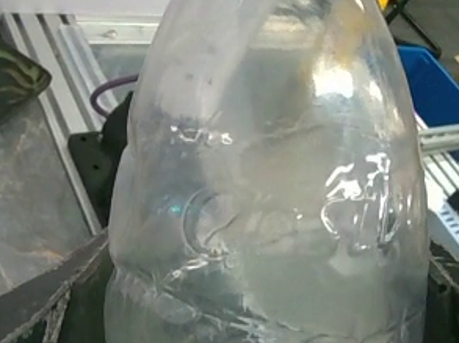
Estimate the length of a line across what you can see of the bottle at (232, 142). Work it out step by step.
Real size ≈ 4.6 cm
Edges: (127, 142), (417, 142)
Size in pixels = 417 − 127 = 290 px
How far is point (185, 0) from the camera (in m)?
0.10
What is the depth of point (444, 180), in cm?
90.3
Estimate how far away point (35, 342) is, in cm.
7.5
